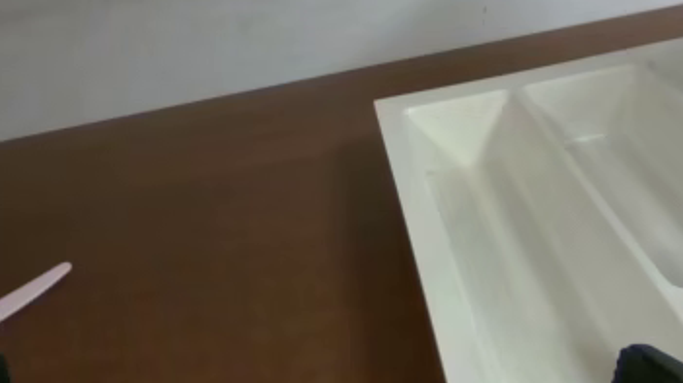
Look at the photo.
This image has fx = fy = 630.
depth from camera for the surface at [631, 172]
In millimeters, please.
399mm.

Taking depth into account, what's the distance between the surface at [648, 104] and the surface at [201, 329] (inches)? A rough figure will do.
12in.

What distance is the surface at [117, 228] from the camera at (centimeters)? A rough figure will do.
46cm.

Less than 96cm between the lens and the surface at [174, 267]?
Yes.

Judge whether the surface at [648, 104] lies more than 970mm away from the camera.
No.

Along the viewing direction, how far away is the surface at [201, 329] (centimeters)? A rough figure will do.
35cm.

